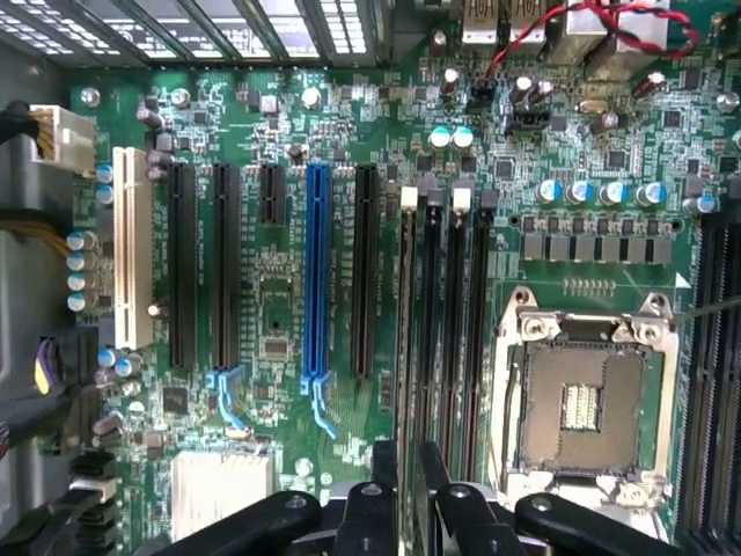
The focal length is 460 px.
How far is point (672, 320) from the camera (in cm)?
18.6
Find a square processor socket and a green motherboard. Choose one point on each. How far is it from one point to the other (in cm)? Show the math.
Square processor socket: at (582, 387), depth ≈ 19.7 cm
Green motherboard: at (570, 255), depth ≈ 19.0 cm
Gap across the image ≈ 5.8 cm
Depth gap = 19.7 - 19.0 = 0.7 cm
Total distance = sqrt(gap across the image^2 + depth gap^2) = sqrt(5.8^2 + 0.7^2) = 5.8 cm
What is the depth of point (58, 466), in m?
0.211
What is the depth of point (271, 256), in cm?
20.4
